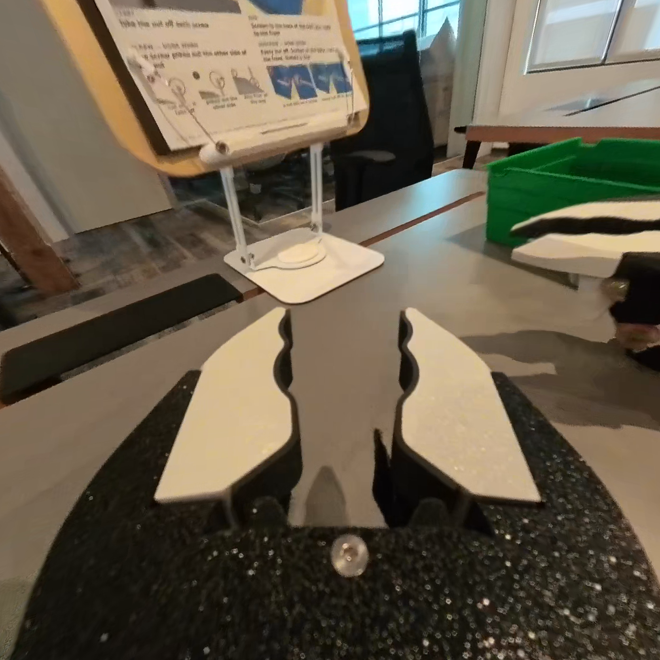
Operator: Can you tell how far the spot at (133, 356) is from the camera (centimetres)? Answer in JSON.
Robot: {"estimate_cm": 34.7}
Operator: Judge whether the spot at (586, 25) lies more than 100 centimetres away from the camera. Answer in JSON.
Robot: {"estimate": true}
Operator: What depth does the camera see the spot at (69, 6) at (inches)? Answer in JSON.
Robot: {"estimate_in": 10.2}
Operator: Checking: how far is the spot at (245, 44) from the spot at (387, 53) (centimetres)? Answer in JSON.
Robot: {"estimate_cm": 109.4}
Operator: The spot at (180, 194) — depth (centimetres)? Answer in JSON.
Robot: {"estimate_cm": 380.9}
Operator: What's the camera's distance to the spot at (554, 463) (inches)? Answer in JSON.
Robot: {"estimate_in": 2.6}
